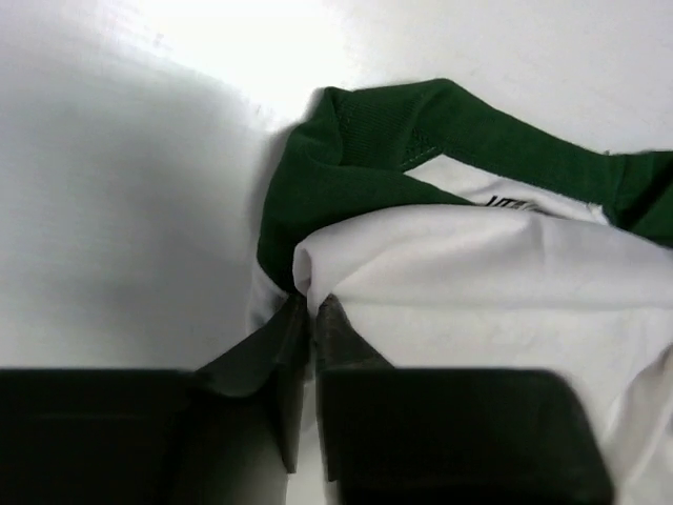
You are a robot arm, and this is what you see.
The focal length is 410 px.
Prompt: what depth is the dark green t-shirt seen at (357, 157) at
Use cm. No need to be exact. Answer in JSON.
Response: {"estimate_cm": 15}

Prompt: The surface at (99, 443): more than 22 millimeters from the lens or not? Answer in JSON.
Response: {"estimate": true}

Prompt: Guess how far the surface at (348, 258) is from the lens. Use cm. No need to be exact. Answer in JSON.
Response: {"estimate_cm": 15}

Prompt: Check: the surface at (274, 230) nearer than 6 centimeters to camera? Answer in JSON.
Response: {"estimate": false}

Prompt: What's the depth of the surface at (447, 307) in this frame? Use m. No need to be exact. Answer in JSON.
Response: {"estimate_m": 0.18}

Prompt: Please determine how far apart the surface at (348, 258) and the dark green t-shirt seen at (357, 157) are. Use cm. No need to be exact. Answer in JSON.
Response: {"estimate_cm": 4}

